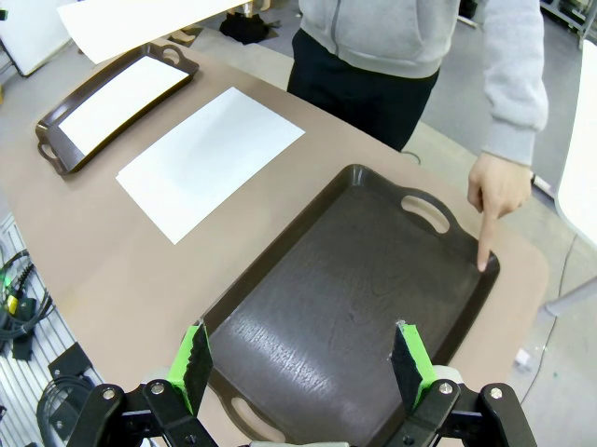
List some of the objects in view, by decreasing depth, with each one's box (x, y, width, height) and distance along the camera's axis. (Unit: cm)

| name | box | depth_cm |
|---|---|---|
| white paper sheet | [59, 56, 129, 100] | 69.7 |
| small dark brown tray | [35, 43, 164, 132] | 62.0 |
| white paper sheet | [117, 88, 187, 156] | 55.8 |
| large dark brown tray | [204, 165, 295, 281] | 42.9 |

